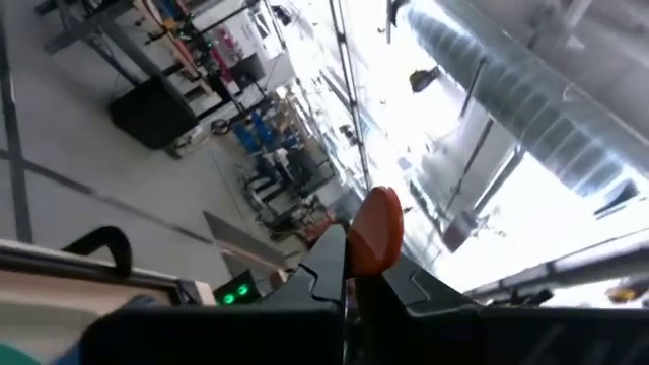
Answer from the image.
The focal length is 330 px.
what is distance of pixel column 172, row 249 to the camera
Around 9.0 ft
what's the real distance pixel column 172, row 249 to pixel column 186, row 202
Around 3.0 ft
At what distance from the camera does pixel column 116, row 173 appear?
Around 8.5 ft
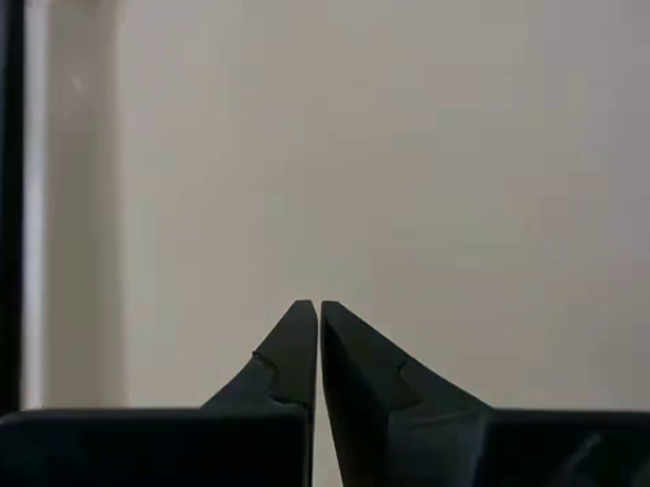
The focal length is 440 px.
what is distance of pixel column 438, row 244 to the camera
Around 0.5 ft
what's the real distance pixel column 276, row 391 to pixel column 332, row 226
Around 0.4 ft
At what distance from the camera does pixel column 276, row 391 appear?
Around 0.2 ft
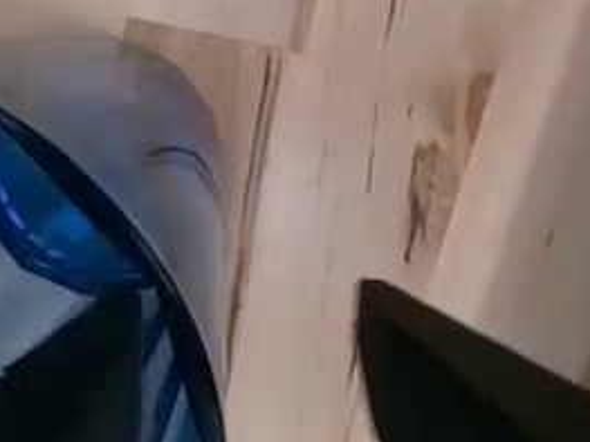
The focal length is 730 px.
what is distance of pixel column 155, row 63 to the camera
Around 0.6 ft
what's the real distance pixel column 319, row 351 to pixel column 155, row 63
Around 0.3 ft
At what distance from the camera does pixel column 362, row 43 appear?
Around 0.6 ft
